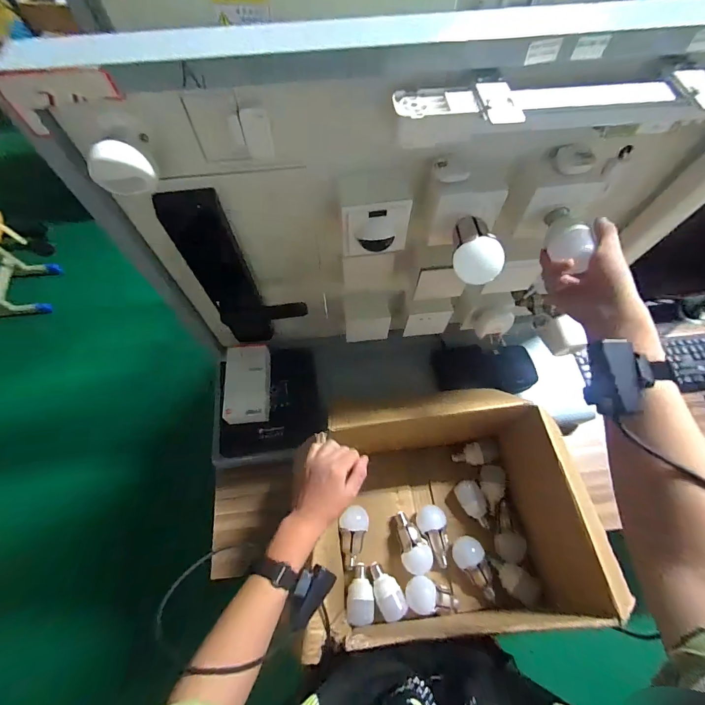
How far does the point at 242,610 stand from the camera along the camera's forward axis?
43.2 centimetres

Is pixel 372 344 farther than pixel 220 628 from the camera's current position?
Yes

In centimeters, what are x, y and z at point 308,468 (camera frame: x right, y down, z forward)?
(-6.5, 17.3, 53.3)

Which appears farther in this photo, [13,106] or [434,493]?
[434,493]

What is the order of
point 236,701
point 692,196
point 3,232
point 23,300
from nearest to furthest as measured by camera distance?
1. point 236,701
2. point 692,196
3. point 3,232
4. point 23,300

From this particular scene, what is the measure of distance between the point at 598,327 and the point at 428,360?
0.442 m

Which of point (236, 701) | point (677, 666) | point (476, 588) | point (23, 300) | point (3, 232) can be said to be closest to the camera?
point (677, 666)

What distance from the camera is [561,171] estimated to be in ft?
1.477

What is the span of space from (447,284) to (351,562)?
1.841 feet

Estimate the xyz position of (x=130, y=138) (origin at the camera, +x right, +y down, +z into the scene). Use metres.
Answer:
(-0.234, -0.225, 0.378)

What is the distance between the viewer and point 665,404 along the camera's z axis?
0.332 meters

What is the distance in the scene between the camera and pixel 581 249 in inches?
16.86

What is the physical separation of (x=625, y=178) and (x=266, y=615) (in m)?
0.747

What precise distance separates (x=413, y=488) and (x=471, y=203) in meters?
0.584

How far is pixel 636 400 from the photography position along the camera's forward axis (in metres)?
0.325

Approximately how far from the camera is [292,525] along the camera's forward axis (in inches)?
19.77

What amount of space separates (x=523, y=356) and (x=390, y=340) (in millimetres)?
310

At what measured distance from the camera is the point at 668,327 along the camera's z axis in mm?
1005

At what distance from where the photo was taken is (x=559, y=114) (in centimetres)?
38.5

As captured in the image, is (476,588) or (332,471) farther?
(476,588)

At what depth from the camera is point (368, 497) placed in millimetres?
770

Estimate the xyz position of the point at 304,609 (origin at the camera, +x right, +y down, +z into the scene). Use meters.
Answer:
(-0.061, 0.325, 0.453)

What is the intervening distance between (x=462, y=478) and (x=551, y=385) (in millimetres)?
289
